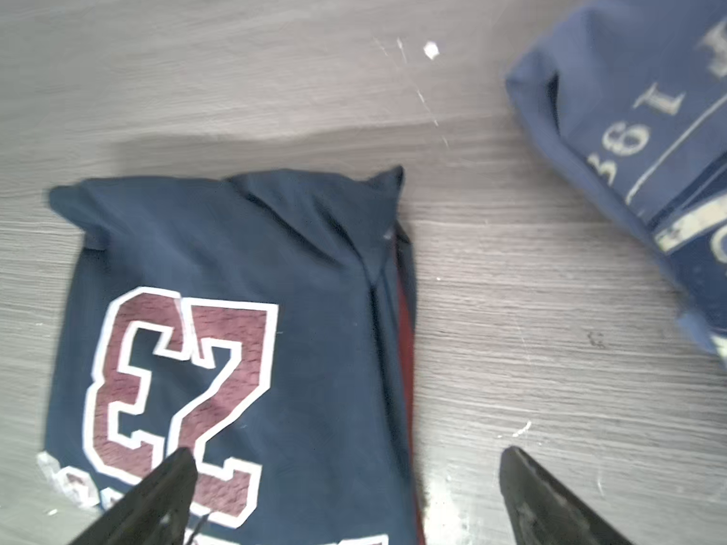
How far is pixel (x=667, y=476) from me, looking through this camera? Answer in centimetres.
The depth is 16.3 cm.

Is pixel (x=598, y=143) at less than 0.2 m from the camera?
Yes.

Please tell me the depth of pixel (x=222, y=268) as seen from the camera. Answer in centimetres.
It's about 19.3 cm away.

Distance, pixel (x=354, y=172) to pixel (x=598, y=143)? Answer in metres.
Somewhere around 0.123 m.

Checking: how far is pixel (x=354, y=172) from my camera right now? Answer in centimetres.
Estimated at 20.2 cm.

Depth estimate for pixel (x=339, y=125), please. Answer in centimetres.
20.4 cm or so.

